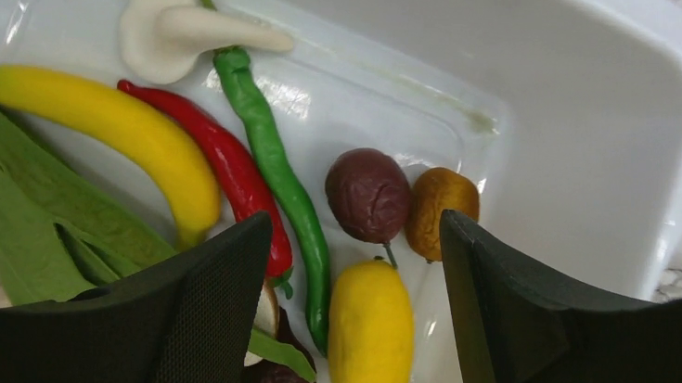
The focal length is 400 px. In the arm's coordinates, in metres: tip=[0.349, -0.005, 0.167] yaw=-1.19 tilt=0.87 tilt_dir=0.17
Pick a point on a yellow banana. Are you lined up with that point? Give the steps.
Yellow banana: at (47, 93)
Where the gripper would land if it went straight down: (313, 188)
Error right in the image ≈ -0.153 m
Error up in the image ≈ 0.059 m
Image right, in the arm's axes = (cos(yaw), sin(yaw)) = (cos(-1.19), sin(-1.19)) = (0.372, -0.928)
Image up, in the arm's axes = (-sin(yaw), cos(yaw)) = (0.928, 0.372)
Move = error right · image right + error up · image up = -0.153 · (0.372, -0.928) + 0.059 · (0.928, 0.372) = (-0.002, 0.164) m
Goal = tip + move = (0.349, -0.005) + (-0.002, 0.164) = (0.347, 0.159) m
Length of the move = √((-0.002)² + 0.164²) = 0.164 m
Lined up (within 0.02 m)? 0.164 ≥ 0.02, so no
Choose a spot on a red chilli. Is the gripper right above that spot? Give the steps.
Red chilli: at (230, 159)
Where the gripper would land if it went straight down: (313, 188)
Error right in the image ≈ -0.056 m
Error up in the image ≈ 0.021 m
Image right, in the arm's axes = (cos(yaw), sin(yaw)) = (cos(-1.19), sin(-1.19)) = (0.372, -0.928)
Image up, in the arm's axes = (-sin(yaw), cos(yaw)) = (0.928, 0.372)
Move = error right · image right + error up · image up = -0.056 · (0.372, -0.928) + 0.021 · (0.928, 0.372) = (-0.001, 0.060) m
Goal = tip + move = (0.349, -0.005) + (-0.001, 0.060) = (0.348, 0.055) m
Length of the move = √((-0.001)² + 0.060²) = 0.060 m
Lined up (within 0.02 m)? 0.060 ≥ 0.02, so no
